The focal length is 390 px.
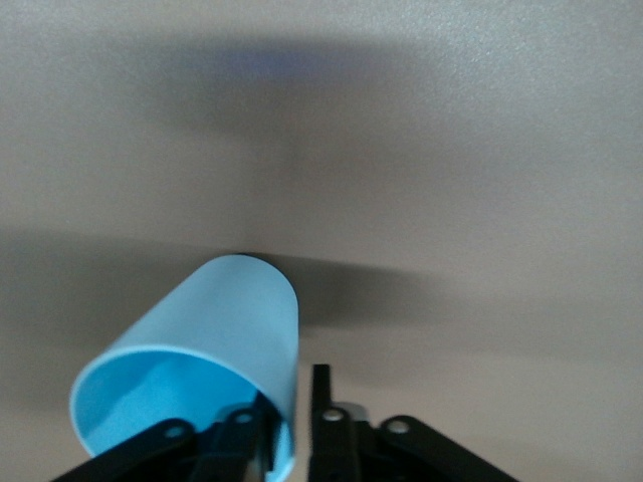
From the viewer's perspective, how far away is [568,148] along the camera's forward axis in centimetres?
16.0

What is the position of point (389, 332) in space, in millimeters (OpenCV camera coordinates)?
(35, 48, 208)

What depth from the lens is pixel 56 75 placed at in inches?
6.65

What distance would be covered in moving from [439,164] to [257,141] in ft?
0.263

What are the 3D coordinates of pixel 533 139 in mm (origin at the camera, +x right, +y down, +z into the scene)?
(87, -43, 160)

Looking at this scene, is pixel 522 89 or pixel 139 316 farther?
pixel 139 316

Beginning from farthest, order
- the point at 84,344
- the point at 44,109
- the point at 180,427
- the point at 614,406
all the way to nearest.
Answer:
the point at 84,344 → the point at 614,406 → the point at 44,109 → the point at 180,427

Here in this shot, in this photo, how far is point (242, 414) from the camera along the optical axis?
0.119m

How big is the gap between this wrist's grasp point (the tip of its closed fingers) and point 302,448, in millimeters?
117

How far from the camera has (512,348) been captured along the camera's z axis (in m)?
0.204

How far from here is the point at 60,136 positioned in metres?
0.180

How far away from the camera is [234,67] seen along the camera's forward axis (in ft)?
0.525

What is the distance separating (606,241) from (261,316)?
0.157 meters

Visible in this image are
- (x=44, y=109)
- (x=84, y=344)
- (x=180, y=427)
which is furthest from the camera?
(x=84, y=344)

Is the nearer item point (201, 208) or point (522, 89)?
point (522, 89)

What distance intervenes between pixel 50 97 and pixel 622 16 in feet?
0.767

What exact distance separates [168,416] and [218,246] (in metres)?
0.080

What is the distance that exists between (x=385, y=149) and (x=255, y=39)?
0.069 metres

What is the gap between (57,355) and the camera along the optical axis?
242 mm

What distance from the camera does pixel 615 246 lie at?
0.575 feet

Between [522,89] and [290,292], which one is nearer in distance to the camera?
[522,89]

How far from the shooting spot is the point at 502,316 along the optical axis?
197 millimetres

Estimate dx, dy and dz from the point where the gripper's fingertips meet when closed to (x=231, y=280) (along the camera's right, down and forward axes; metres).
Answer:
(-0.029, -0.043, 0.003)

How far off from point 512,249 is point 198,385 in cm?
16.2

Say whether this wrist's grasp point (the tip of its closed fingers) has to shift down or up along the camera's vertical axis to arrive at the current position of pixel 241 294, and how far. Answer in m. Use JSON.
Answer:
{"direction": "up", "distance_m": 0.039}

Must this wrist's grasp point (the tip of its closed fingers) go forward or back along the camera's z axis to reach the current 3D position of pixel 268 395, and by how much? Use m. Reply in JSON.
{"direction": "back", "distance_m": 0.038}

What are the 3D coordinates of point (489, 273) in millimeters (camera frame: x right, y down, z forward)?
(80, 15, 187)
